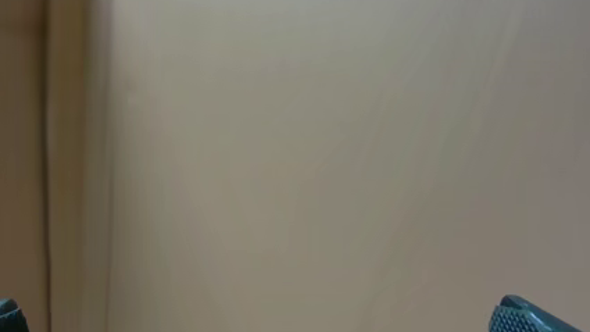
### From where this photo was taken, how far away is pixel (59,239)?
It's about 65 centimetres away.

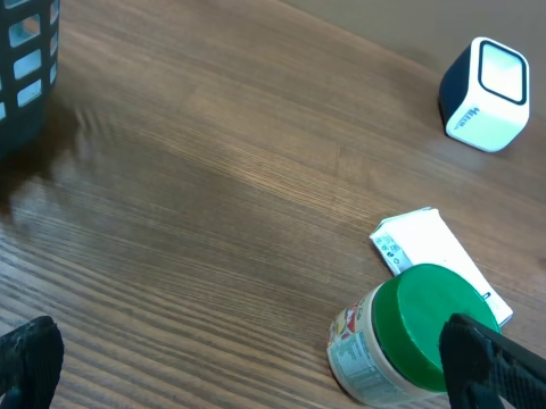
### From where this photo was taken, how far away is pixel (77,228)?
It's about 24 centimetres away.

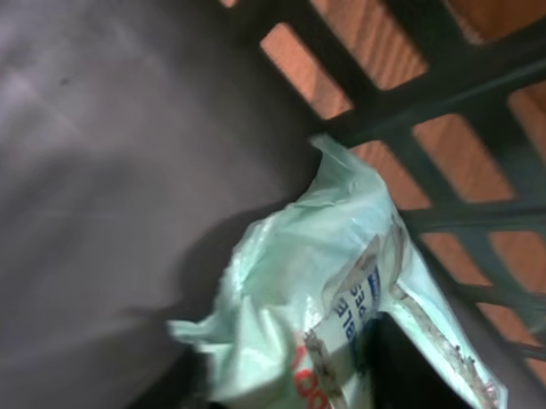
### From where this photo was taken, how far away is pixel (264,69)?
It's about 11 centimetres away.

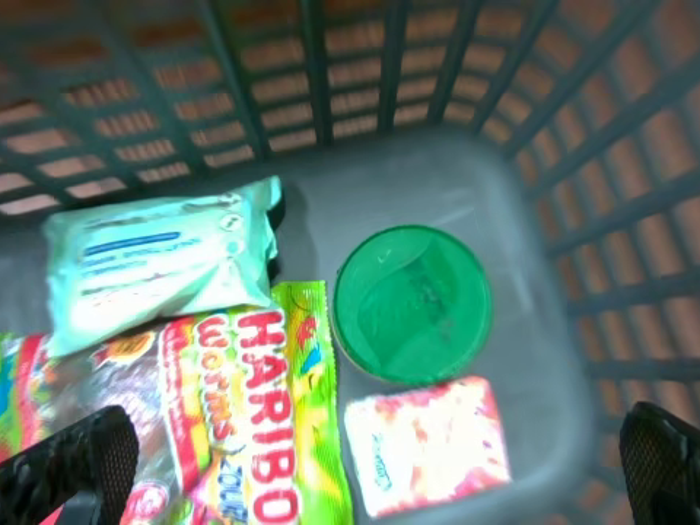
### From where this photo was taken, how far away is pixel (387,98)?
It's about 25 centimetres away.

